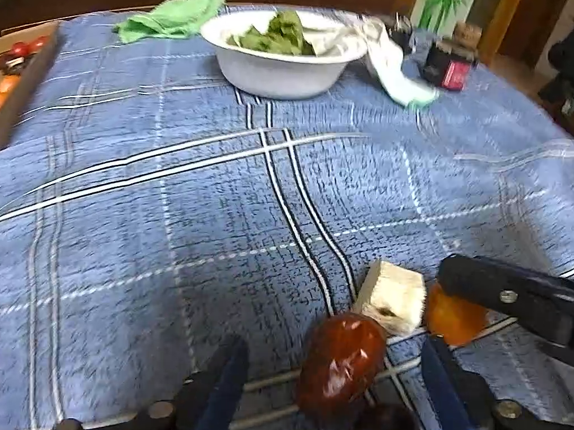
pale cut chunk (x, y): [390, 295]
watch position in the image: Not found
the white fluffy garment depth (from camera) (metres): Not found
